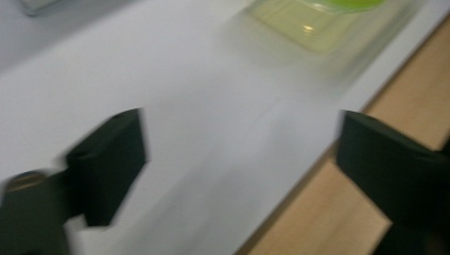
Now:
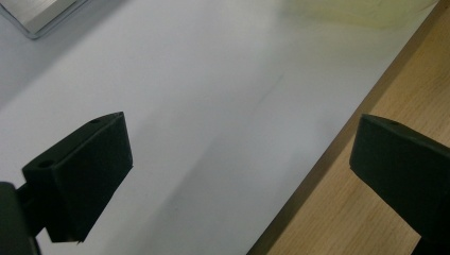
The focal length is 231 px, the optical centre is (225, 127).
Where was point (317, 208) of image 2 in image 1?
[295, 217]
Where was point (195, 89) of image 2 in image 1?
[199, 97]
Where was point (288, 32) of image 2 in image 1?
[286, 61]
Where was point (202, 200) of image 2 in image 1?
[197, 199]
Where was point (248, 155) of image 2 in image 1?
[243, 164]
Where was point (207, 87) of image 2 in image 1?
[210, 97]
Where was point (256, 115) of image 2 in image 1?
[252, 129]
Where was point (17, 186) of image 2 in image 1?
[0, 165]
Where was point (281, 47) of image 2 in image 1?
[279, 73]
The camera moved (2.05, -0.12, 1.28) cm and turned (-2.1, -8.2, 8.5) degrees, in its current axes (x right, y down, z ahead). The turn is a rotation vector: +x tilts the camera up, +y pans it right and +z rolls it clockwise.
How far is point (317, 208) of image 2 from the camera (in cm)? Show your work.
In image 1: (295, 217)
Lens distortion: small
Corrected for the turn = (295, 217) rotated by (2.1, 8.2, -8.5) degrees = (345, 198)
Disparity in x = 345 - 317 = 28 px
Pixels from centre = 345 - 225 = 120 px
Depth = (focal length × move right - pixels from centre × move ahead) / disparity = (231 × 2.05 - 120 × 1.28) / 28 = (473.55 - 153.6) / 28 = 319.95 / 28 = 11.4 cm
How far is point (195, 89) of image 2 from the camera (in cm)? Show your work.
In image 1: (199, 97)
Lens distortion: small
Corrected for the turn = (199, 97) rotated by (2.1, 8.2, -8.5) degrees = (227, 90)
Disparity in x = 227 - 195 = 32 px
Pixels from centre = 227 - 225 = 2 px
Depth = (focal length × move right - pixels from centre × move ahead) / disparity = (231 × 2.05 - 2 × 1.28) / 32 = (473.55 - 2.56) / 32 = 470.99 / 32 = 14.7 cm
